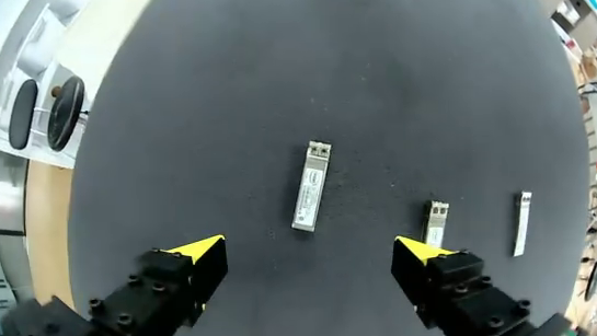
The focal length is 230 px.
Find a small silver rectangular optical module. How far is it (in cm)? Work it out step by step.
Position in the image: (318, 151)
Opposite edges: (302, 230), (320, 142)
Span in the image = sqrt((320 - 302)**2 + (230 - 142)**2) = 90 px
Physical span ~ 5.8 cm
Distance from the camera = focal length * physical span / span in the image = 230 * 5.8 / 90 = 14.8 cm
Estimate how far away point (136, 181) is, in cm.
15.7
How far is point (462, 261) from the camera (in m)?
0.063
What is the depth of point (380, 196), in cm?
14.7
